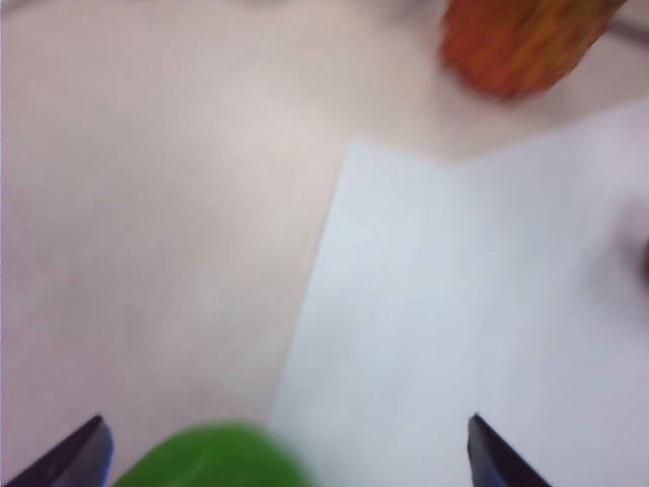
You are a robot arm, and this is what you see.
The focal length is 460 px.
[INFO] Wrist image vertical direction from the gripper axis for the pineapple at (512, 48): up
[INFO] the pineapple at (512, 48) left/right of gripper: right
